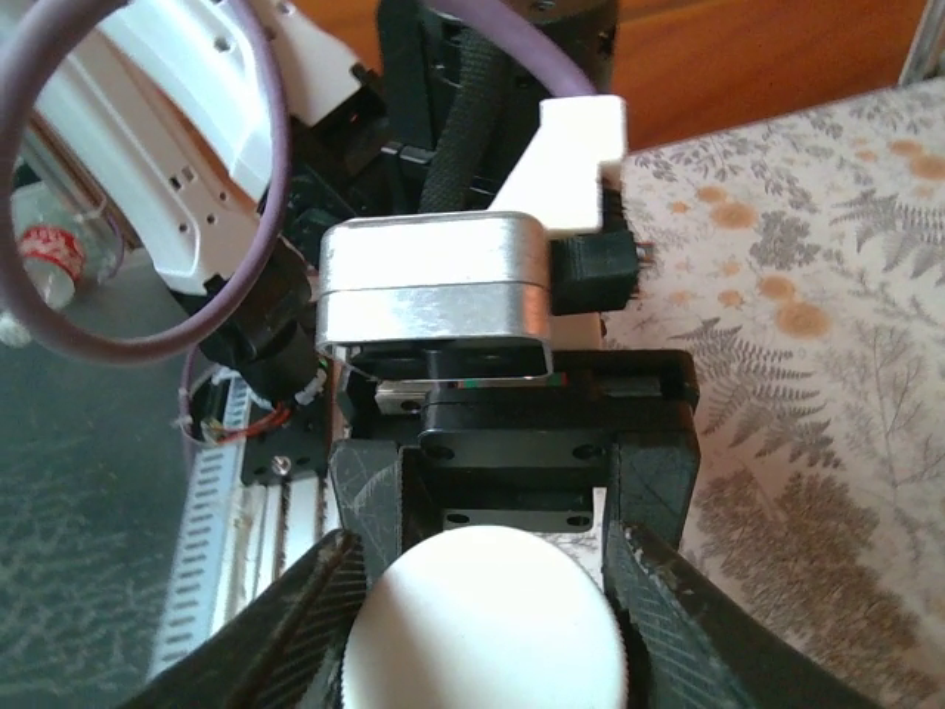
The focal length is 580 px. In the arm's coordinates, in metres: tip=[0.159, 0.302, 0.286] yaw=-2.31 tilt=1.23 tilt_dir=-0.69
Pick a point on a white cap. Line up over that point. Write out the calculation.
White cap: pixel (483, 619)
Going straight down, the gripper lands at: (486, 552)
Error right in the image ≈ 0.001 m
Error up in the image ≈ -0.016 m
Image right, in the arm's axes = (cos(yaw), sin(yaw)) = (cos(-2.31), sin(-2.31)) = (-0.674, -0.739)
Image up, in the arm's axes = (-sin(yaw), cos(yaw)) = (0.739, -0.674)
Move = error right * image right + error up * image up = 0.001 * (-0.674, -0.739) + (-0.016) * (0.739, -0.674) = (-0.012, 0.010) m
New position = tip + move = (0.159, 0.302) + (-0.012, 0.010) = (0.147, 0.312) m
Length of the move = sqrt((-0.012)^2 + 0.010^2) = 0.016 m
Lined up to begin with (within 0.02 m)? 0.016 < 0.02, so yes
